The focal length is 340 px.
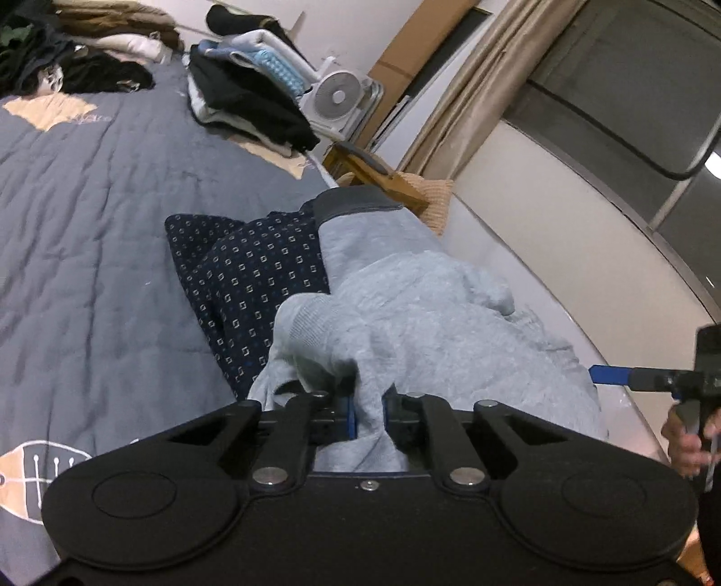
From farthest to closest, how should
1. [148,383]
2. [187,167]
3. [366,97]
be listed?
1. [366,97]
2. [187,167]
3. [148,383]

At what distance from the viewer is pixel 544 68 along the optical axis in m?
1.093

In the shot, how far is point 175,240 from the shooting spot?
0.301 metres

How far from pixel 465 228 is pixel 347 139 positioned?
714mm

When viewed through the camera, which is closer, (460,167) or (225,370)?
(225,370)

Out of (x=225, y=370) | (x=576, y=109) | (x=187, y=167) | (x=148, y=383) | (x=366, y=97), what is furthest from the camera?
(x=366, y=97)

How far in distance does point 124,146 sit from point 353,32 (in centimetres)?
142.7

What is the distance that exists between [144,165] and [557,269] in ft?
4.132

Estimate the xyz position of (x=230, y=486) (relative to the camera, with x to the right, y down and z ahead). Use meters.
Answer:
(-0.027, 0.036, 0.054)

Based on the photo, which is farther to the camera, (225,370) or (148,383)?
(225,370)

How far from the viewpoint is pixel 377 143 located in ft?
5.224

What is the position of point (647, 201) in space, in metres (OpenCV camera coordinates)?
(1.005, -0.346, 0.878)

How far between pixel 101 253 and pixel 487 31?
1.586 metres

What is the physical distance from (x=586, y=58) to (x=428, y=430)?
1.652 m

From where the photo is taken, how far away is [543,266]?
1150 millimetres

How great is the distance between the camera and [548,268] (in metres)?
1.138

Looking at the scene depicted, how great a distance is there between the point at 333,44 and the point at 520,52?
2.906ft

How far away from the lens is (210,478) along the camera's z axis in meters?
0.055

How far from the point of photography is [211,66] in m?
0.617

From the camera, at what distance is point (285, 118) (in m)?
0.655

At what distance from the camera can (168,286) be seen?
283 millimetres

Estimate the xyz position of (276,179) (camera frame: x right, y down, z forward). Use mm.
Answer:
(-178, -224, 600)

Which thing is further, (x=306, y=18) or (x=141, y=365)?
(x=306, y=18)
